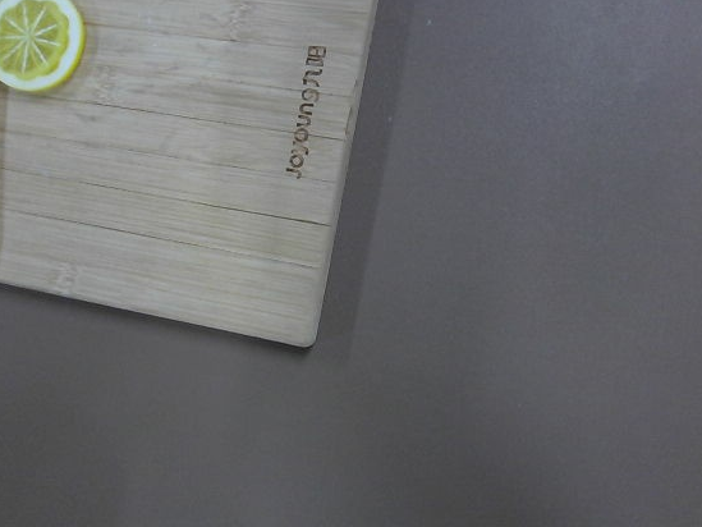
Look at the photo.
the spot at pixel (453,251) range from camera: 306 mm
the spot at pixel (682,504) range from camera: 284 mm
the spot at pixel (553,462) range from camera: 295 mm
